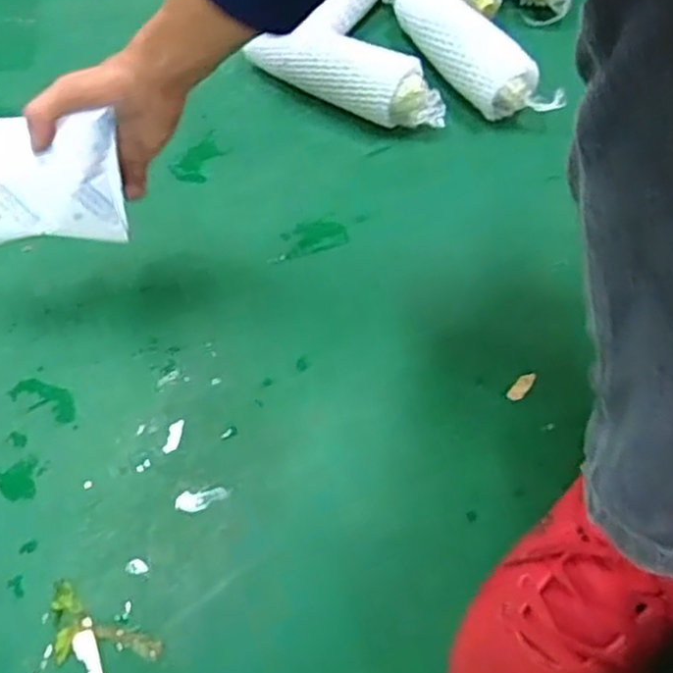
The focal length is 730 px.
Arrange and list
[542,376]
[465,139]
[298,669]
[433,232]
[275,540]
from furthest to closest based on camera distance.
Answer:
[465,139], [433,232], [542,376], [275,540], [298,669]

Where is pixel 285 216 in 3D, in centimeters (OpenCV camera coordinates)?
(-5.1, -11.9, 71.8)

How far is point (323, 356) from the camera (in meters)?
0.628

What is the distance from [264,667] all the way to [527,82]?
59.5 centimetres

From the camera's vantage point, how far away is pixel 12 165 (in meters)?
0.543

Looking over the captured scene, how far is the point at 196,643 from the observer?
502 mm

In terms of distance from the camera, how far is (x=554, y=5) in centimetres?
85.8

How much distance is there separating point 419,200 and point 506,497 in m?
0.311

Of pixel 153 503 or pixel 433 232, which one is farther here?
pixel 433 232

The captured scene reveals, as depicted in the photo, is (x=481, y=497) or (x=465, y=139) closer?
(x=481, y=497)

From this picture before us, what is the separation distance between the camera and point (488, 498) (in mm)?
553

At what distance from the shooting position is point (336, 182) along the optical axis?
74.8cm

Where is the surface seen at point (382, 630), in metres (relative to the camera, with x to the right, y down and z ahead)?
(0.030, 0.197, 0.508)

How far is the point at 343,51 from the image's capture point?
2.519 feet

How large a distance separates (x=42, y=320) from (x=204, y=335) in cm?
15.3

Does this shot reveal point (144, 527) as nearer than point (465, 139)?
Yes

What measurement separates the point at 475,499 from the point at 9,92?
2.467 ft

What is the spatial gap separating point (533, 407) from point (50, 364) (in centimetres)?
40.8

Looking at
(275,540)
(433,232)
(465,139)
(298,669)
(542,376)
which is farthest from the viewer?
(465,139)

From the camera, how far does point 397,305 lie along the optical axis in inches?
25.88

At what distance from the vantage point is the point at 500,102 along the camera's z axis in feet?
2.514

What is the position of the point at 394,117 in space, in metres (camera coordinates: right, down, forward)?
(0.060, -0.230, 0.761)
